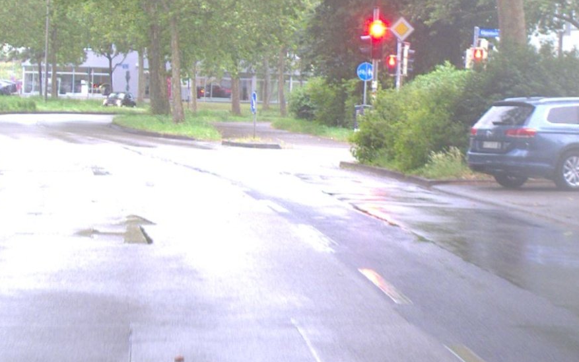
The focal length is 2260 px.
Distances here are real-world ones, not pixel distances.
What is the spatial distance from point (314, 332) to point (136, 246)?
662 cm

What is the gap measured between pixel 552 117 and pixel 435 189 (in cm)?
223

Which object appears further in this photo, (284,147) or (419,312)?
(284,147)

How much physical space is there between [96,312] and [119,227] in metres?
8.17

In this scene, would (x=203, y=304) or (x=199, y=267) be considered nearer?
(x=203, y=304)

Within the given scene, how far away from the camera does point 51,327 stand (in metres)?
13.5

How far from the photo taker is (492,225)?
3547 centimetres

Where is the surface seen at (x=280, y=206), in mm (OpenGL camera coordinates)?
(-106, -298, -26648)

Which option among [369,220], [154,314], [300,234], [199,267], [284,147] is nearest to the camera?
[154,314]

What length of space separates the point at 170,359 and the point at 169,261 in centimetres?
648

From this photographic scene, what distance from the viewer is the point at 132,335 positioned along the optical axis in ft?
42.9

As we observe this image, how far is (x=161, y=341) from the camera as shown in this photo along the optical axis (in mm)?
12740

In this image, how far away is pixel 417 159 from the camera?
4029 centimetres

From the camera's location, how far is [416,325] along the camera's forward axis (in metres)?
14.1

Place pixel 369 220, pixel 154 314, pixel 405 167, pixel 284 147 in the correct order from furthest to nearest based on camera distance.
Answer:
pixel 284 147 → pixel 405 167 → pixel 369 220 → pixel 154 314

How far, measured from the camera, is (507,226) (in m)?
35.4

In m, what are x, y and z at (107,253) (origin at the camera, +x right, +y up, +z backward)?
(-1.54, -0.61, -19.10)

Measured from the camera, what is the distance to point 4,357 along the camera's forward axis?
39.6 feet

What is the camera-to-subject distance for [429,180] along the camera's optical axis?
1523 inches

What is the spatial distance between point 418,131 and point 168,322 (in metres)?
26.5

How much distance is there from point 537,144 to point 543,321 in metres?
20.6

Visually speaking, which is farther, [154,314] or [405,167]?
[405,167]

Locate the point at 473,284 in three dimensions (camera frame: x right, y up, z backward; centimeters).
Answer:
(138, -77, -1702)
